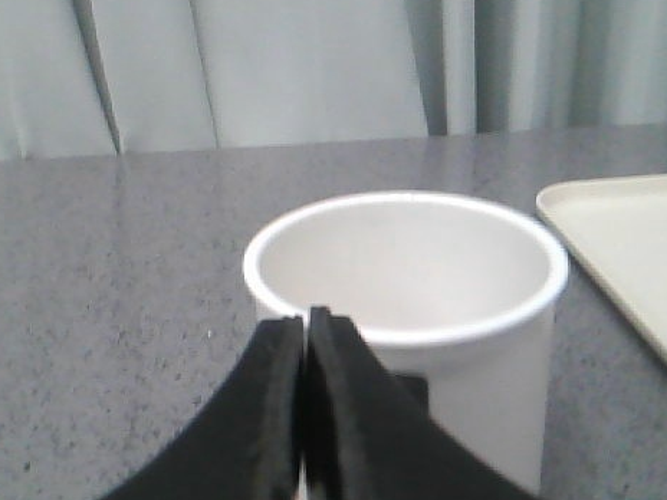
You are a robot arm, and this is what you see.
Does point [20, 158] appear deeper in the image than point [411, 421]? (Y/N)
Y
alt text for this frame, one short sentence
A dark gripper in front of a white cup on a speckled gray surface.
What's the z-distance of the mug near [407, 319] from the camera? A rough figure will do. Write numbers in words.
Twenty-six centimetres
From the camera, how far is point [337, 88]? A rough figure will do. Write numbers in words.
Sixty centimetres
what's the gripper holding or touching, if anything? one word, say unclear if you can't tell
Unclear
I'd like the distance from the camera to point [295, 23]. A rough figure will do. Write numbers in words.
Fifty-eight centimetres
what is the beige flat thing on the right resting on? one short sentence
It's resting on the speckled gray surface.
